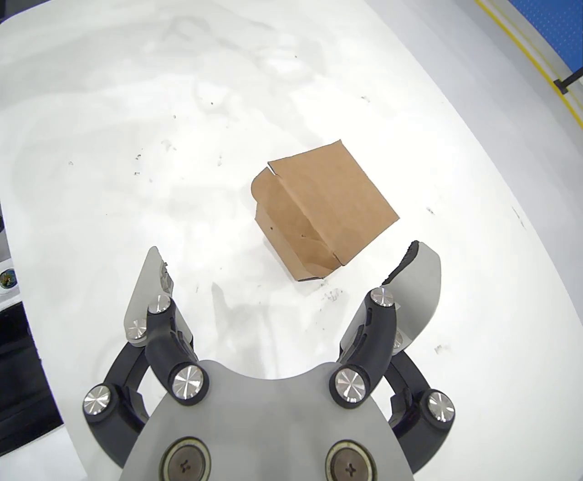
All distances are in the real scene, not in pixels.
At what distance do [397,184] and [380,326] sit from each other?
0.25m

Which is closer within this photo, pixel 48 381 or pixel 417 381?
pixel 417 381

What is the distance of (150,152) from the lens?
0.814 ft

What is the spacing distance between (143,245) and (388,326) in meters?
0.23

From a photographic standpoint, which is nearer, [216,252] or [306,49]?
[216,252]

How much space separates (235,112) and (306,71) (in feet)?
0.41

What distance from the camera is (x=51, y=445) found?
0.18m

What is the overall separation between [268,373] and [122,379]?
0.17 m

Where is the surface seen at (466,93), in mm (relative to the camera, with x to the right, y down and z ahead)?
(338, -247, 343)

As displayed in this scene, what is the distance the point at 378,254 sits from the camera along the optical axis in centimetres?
24.2

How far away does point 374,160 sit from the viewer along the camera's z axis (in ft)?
0.89

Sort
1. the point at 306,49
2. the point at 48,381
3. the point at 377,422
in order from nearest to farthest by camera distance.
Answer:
the point at 377,422 < the point at 48,381 < the point at 306,49

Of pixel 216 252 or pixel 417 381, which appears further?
pixel 216 252

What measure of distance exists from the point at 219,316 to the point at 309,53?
0.37 meters

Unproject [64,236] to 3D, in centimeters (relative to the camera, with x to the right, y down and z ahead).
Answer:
(-21.5, 0.2, 22.0)

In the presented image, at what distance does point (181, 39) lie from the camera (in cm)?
29.2

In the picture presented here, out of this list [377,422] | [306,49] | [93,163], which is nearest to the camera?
[377,422]

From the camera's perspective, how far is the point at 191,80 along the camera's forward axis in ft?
0.91

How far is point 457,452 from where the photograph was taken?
19.9cm

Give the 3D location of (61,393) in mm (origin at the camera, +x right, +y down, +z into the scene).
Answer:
(-194, 146, 187)

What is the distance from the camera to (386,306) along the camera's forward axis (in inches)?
2.76

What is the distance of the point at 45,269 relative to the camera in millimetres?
211

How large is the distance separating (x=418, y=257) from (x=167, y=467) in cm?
9.3
